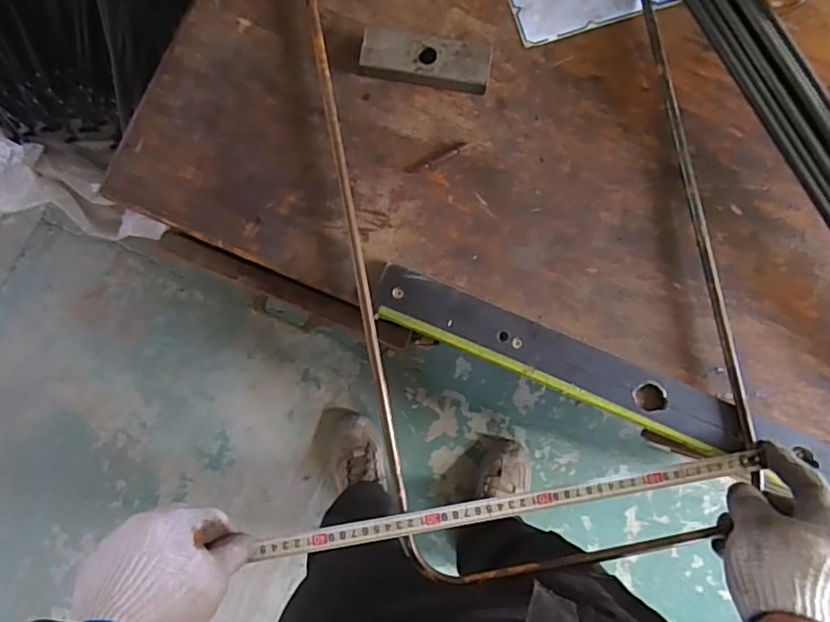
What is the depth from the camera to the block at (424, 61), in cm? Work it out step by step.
Edge pixels: (360, 49), (490, 71)
Real size across the view ≈ 12.8 cm
Size in pixels = √((490 − 360)² + (71 − 49)²) = 132 px
Focal length ≈ 570 px
Depth = focal length × real size ÷ size in pixels = 570 × 12.8 ÷ 132 = 55.3 cm
